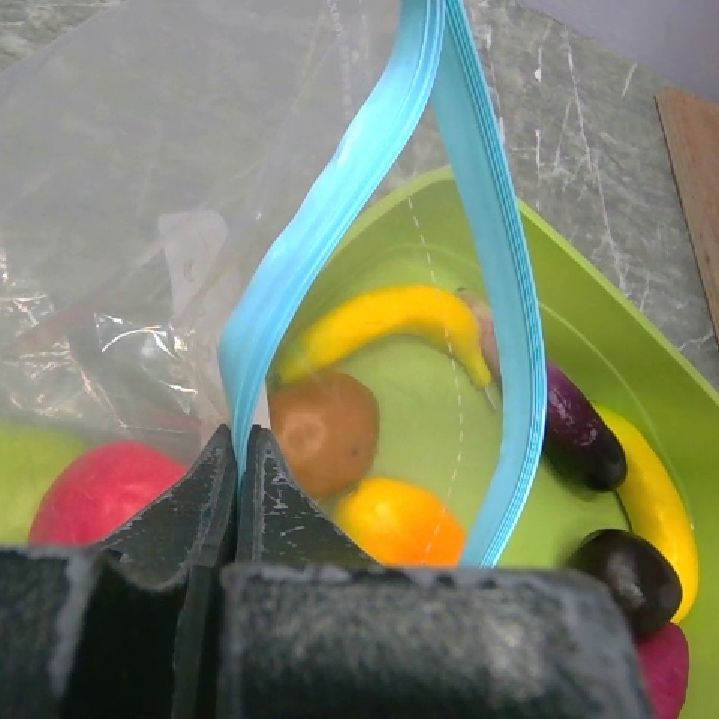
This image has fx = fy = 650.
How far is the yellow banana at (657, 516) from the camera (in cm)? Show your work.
Actual size ≈ 13.3 cm
Edge pixels: (613, 412), (693, 601)
Size in the image = √((693 − 613)² + (601 − 412)²) = 205 px
Distance = focal length × actual size ÷ size in the image = 650 × 13.3 ÷ 205 = 42.2 cm
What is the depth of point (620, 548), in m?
0.40
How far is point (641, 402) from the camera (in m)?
0.46
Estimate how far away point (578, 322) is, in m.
0.46
